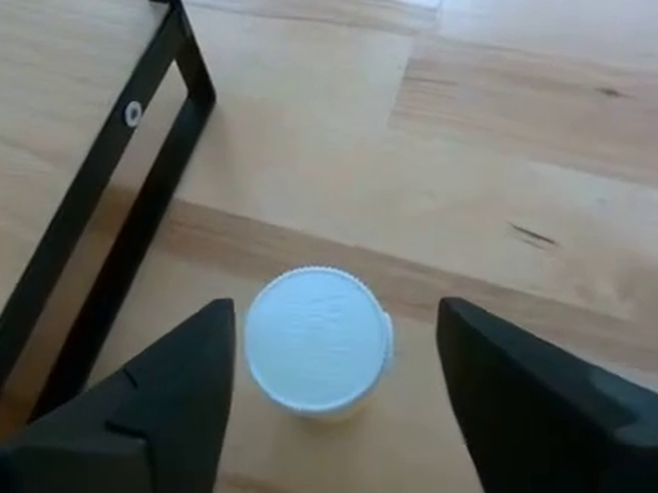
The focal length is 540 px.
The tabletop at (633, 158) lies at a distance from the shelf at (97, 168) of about 6 in.
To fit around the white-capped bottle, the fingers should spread 1 in.
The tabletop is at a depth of 6 in.
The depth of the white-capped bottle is 4 in.
